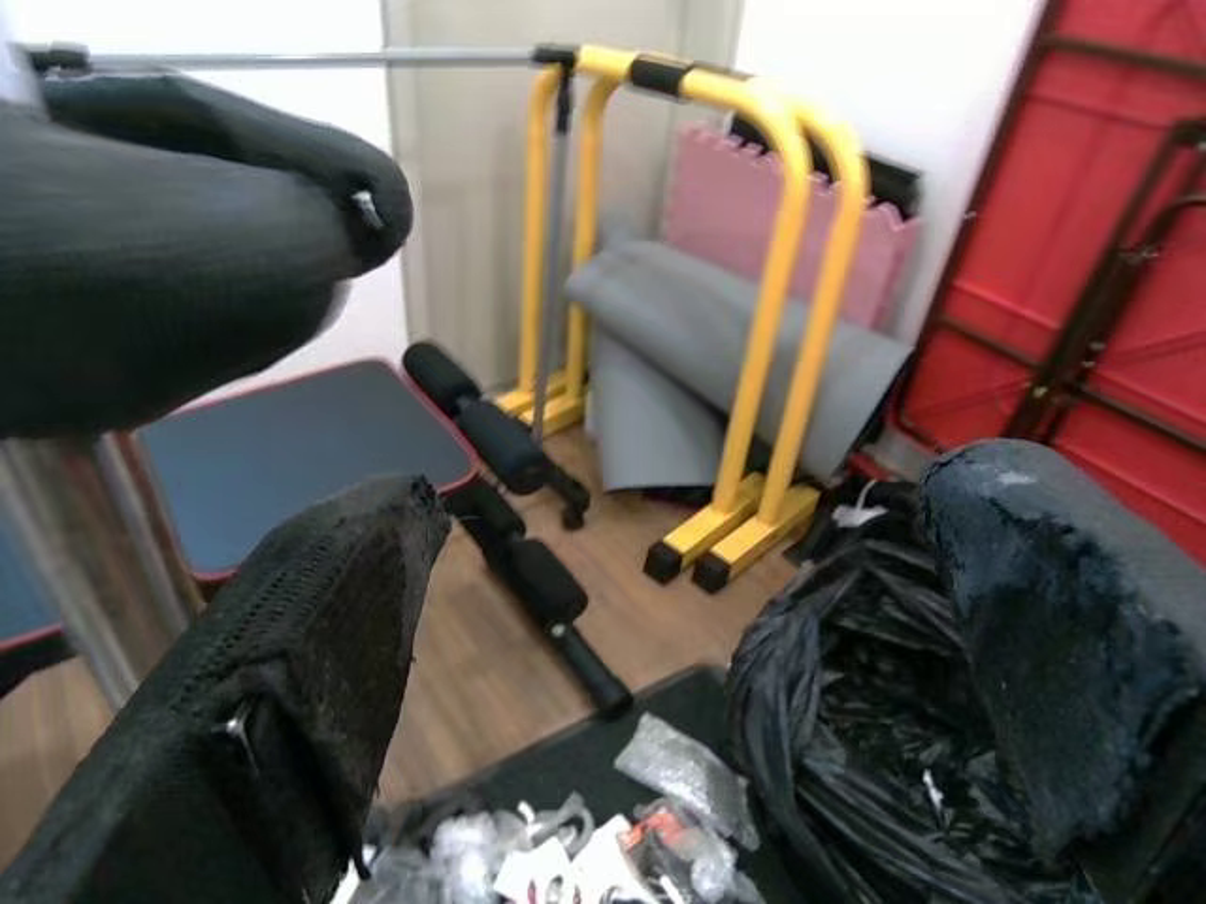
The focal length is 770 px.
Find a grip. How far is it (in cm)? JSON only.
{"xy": [613, 697], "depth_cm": 105.7}
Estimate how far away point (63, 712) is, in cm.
100.2
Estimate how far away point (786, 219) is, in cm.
105.8
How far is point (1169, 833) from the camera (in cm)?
6.4
